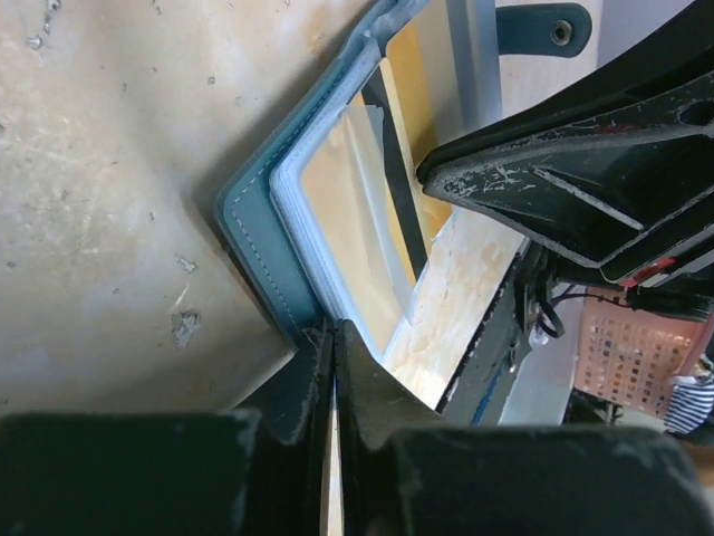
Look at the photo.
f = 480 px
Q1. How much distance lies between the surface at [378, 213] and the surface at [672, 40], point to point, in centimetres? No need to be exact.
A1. 11 centimetres

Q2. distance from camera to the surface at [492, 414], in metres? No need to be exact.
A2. 0.37 metres

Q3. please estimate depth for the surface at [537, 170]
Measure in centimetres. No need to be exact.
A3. 16 centimetres

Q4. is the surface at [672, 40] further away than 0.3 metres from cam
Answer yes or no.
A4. no

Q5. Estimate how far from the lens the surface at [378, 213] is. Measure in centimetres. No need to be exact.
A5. 15 centimetres

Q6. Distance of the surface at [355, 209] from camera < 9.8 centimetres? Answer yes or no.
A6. no

